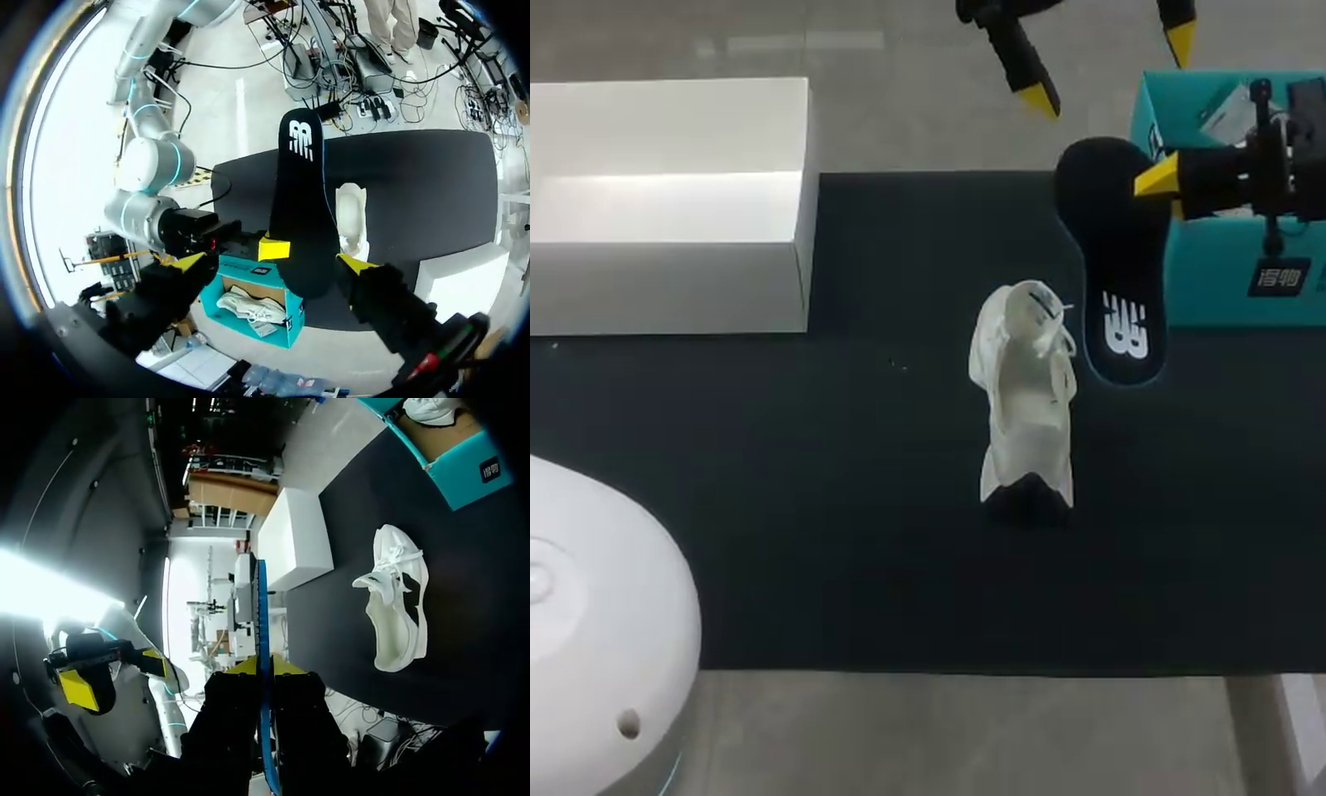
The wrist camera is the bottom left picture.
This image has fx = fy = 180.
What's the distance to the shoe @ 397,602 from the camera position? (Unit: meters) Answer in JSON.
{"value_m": 0.22}

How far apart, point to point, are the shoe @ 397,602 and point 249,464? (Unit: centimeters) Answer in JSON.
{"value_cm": 356}

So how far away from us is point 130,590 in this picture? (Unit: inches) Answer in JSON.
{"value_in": 133}

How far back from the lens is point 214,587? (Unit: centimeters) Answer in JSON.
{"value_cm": 417}

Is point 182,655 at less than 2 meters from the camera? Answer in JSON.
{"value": false}

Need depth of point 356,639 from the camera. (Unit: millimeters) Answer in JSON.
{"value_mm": 428}

